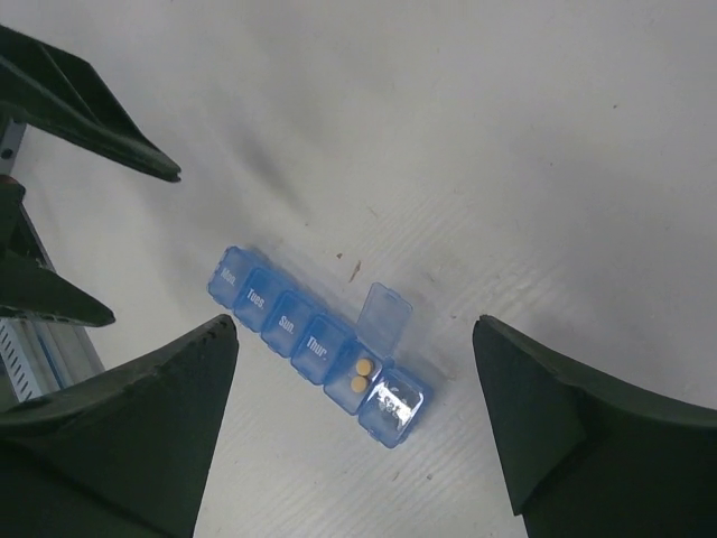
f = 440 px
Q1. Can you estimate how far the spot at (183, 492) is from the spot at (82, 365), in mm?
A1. 368 mm

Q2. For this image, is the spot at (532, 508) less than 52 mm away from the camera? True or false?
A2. False

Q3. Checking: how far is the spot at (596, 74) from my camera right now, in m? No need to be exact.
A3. 0.24 m

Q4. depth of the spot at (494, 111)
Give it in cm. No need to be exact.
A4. 26 cm

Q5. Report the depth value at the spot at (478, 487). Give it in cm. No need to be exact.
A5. 24 cm

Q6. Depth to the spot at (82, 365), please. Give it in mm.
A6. 405 mm

